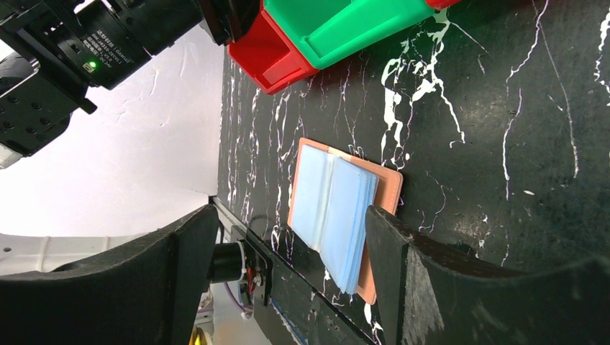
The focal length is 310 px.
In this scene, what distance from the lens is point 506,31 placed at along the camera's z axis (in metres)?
0.156

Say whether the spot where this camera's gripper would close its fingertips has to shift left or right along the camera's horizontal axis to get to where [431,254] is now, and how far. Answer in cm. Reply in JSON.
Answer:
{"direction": "right", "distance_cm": 4.2}

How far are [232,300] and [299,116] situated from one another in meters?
0.414

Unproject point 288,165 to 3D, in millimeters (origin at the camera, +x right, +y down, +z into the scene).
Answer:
(-21, -12, 387)

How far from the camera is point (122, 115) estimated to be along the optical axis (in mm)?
664

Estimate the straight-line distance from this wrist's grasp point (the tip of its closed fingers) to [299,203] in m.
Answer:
0.185

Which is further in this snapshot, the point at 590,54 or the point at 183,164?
the point at 183,164

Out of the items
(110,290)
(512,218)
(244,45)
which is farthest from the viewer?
(244,45)

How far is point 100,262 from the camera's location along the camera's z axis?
0.259 feet

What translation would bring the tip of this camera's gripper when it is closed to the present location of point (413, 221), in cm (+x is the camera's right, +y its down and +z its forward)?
(8.0, 1.3, 5.9)

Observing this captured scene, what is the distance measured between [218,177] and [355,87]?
54.8 centimetres

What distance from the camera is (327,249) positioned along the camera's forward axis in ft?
0.904

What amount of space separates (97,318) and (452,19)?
0.215m

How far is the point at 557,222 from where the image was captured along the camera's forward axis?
13.5 centimetres

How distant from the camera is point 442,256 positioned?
8.2cm

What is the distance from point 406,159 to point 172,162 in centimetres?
63.4

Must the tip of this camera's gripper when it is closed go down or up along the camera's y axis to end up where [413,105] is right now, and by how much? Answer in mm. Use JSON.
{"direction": "up", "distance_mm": 65}

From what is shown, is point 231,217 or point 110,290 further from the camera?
point 231,217

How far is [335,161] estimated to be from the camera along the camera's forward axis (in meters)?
0.271

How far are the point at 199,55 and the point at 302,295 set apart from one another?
0.598 metres

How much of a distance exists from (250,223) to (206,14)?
33.7 cm

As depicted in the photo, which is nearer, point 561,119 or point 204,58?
point 561,119

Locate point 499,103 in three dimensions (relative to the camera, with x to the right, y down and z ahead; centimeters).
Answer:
(9.9, -3.7, 15.8)

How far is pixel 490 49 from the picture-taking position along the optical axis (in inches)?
6.41

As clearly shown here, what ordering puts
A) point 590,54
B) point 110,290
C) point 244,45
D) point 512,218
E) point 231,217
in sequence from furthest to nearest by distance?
point 231,217 > point 244,45 > point 512,218 > point 590,54 > point 110,290

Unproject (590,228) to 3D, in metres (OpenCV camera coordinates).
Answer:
(0.115, 0.022, 0.125)

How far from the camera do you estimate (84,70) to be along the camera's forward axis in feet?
0.804
